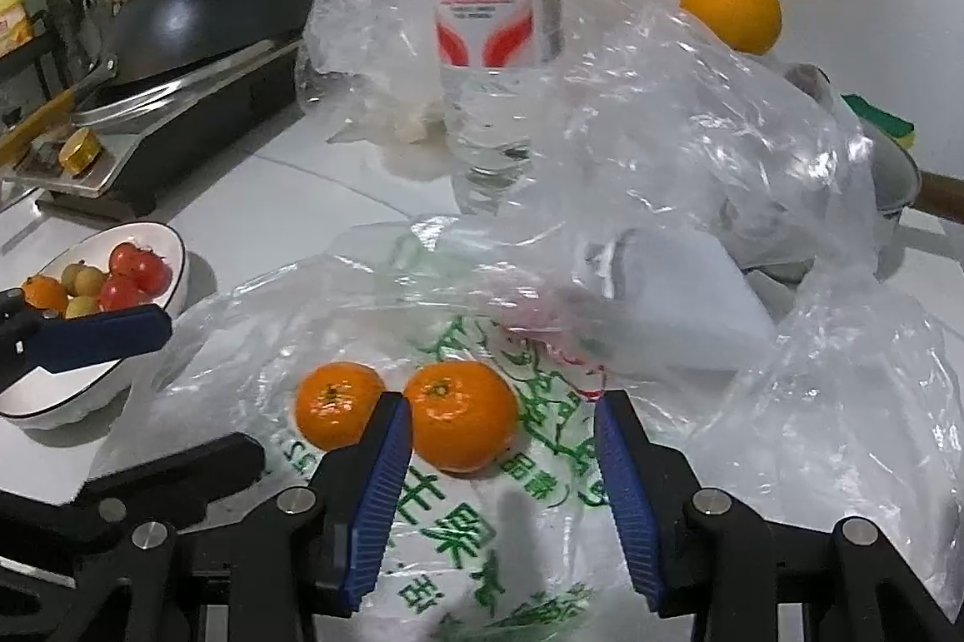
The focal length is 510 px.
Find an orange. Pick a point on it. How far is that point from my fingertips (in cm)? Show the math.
Where the fingertips would meet: at (507, 410), depth ≈ 12.9 cm
Orange: at (466, 410), depth ≈ 17.7 cm
Ahead = object depth − fingertip depth = 17.7 − 12.9 = 4.8 cm
Right of the fingertips ≈ -1.4 cm
Down from the fingertips ≈ 1.4 cm
Distance = √(ahead² + right² + down²) = √(4.8² + (-1.4)² + 1.4²) = 5.2 cm
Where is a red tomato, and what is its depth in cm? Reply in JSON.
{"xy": [118, 293], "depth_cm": 25.1}
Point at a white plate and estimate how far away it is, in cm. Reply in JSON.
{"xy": [77, 399], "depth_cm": 18.5}
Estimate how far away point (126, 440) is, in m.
0.187
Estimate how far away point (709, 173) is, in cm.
16.5
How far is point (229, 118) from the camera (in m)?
0.442
